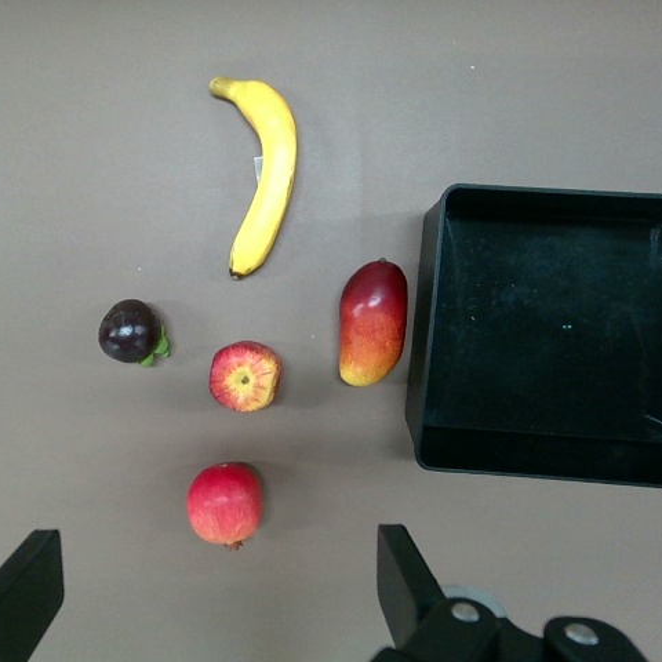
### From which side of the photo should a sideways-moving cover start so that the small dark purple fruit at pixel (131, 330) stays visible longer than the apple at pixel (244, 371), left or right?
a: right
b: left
a: right

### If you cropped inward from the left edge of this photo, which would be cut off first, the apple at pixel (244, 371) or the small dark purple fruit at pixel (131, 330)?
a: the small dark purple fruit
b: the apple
a: the small dark purple fruit

